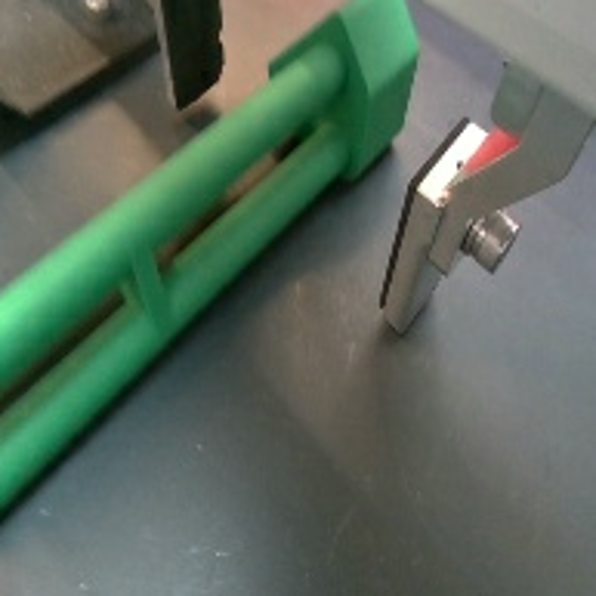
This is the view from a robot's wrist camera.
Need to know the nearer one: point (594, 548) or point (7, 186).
Point (594, 548).
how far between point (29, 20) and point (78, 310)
129 mm.
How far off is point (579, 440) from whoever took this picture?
124 mm.
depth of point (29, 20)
176 mm.
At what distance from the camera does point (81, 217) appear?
143 mm.
